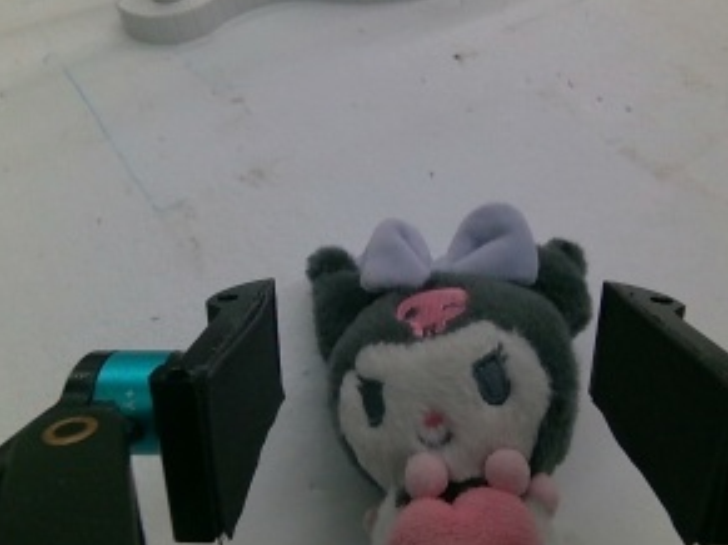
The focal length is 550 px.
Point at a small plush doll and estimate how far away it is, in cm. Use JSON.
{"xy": [446, 331], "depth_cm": 12.0}
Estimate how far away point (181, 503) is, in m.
0.071
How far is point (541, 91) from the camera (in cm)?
26.3
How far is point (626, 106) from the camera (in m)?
0.255
